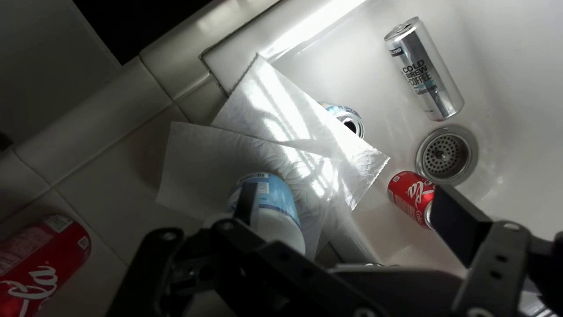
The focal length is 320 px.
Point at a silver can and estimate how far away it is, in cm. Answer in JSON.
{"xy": [424, 70], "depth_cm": 47.5}
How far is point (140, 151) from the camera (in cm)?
32.4
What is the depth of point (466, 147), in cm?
58.4
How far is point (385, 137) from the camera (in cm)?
55.0
